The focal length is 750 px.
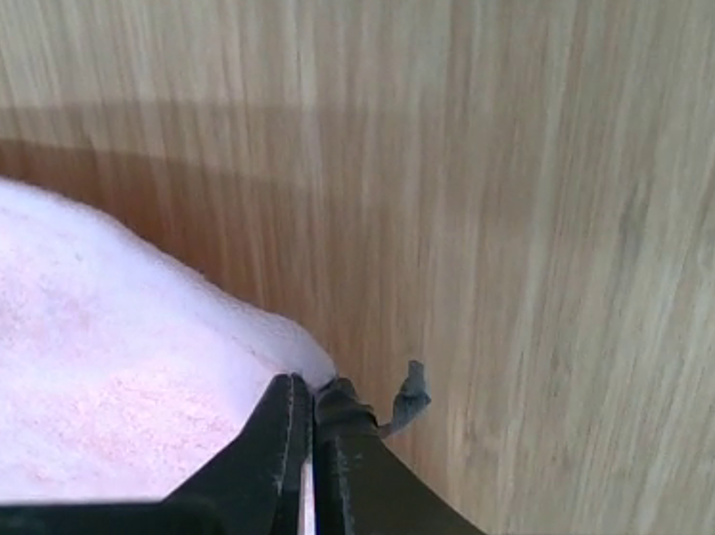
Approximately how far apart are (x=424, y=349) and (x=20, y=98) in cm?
15.2

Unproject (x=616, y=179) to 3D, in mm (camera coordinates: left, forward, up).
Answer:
(-62, 184, 21)

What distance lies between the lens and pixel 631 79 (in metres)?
0.172

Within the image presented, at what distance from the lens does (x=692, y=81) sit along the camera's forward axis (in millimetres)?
168

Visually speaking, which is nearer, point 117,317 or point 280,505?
point 280,505

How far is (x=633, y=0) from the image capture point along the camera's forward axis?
16.4 centimetres

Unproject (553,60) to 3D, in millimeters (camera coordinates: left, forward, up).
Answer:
(-45, 176, 47)

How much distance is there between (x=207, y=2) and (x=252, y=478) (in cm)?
14.8

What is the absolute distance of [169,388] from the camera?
0.907 feet

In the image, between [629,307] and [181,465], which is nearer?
[629,307]

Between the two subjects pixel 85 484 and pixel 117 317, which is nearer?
pixel 117 317

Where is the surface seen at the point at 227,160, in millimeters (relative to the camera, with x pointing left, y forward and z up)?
(39, 222, 32)

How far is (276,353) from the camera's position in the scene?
238 millimetres

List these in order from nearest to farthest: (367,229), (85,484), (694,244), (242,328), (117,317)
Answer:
(694,244), (367,229), (242,328), (117,317), (85,484)

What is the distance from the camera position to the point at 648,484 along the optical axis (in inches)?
8.85

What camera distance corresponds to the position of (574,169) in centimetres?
18.7

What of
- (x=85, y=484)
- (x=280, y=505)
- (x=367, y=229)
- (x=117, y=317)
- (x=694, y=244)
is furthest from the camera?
(x=85, y=484)

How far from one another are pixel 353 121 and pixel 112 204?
95 mm

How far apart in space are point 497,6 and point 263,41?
0.202 feet

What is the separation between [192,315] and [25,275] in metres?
0.075

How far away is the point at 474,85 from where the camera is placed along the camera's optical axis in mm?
185

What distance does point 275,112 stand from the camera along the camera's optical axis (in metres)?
0.208

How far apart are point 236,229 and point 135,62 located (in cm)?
5.7
